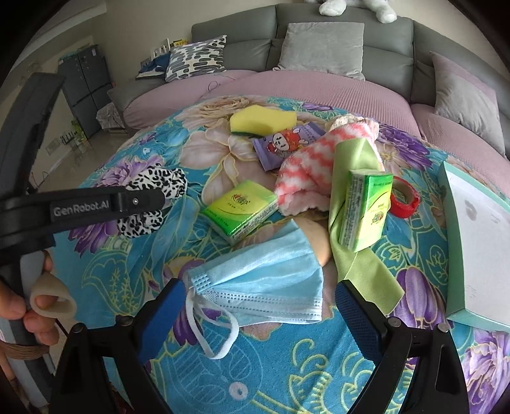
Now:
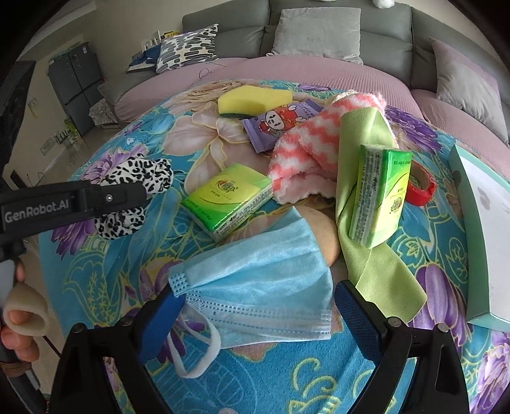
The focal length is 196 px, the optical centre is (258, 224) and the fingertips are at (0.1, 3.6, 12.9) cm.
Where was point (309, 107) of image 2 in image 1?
[311, 130]
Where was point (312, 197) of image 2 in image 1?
[310, 210]
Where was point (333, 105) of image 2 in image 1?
[330, 133]
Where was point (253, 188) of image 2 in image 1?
[263, 202]
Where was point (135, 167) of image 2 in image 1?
[154, 176]
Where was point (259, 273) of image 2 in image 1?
[269, 271]
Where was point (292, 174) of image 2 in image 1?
[294, 191]
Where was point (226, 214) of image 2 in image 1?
[241, 222]
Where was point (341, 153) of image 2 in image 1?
[334, 176]
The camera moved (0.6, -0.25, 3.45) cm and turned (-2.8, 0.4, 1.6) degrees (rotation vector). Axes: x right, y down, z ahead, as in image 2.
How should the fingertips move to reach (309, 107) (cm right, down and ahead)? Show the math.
Match in image 1: (311, 130)
Lens distortion: too large to triangulate
Estimated depth ≈ 20.3 cm
Right of the camera ≈ 6.2 cm
Down from the camera ≈ -14.3 cm
Offset = (right, down, depth) - fingertips = (6.2, -14.3, 20.3) - (0.1, 3.6, 12.9) = (6.1, -17.9, 7.4) cm
Between the fingers? no
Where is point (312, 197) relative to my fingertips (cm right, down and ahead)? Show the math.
Match in image 1: (310, 210)
Lens distortion: small
Without the rotation = (310, 210) rotated by (2.8, -0.4, -1.6) degrees = (308, 199)
Parallax in x = 308 - 312 = -4 px, too small to triangulate
Estimated depth ≈ 15.8 cm
Right of the camera ≈ 4.5 cm
Down from the camera ≈ -2.3 cm
Offset = (right, down, depth) - fingertips = (4.5, -2.3, 15.8) - (0.1, 3.6, 12.9) = (4.4, -5.9, 2.9) cm
Between the fingers? no
